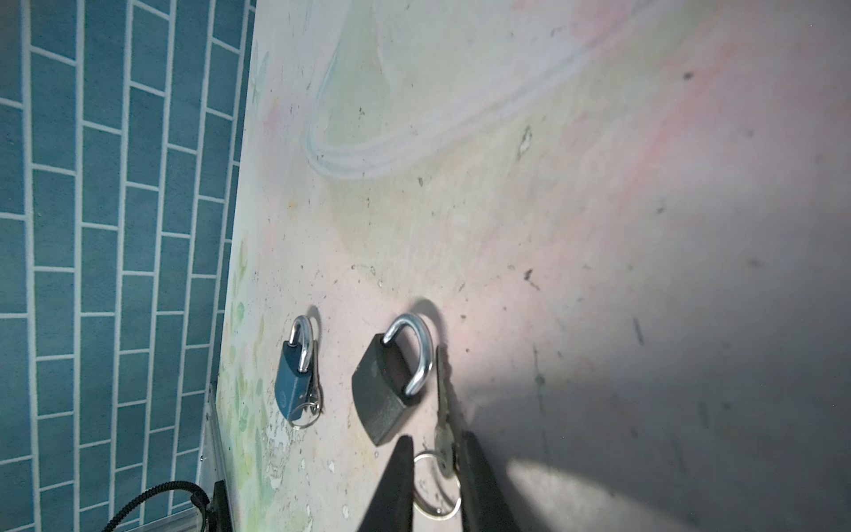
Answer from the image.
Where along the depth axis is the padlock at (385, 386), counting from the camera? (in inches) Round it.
About 4 inches.
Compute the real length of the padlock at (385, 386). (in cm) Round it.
About 5 centimetres.
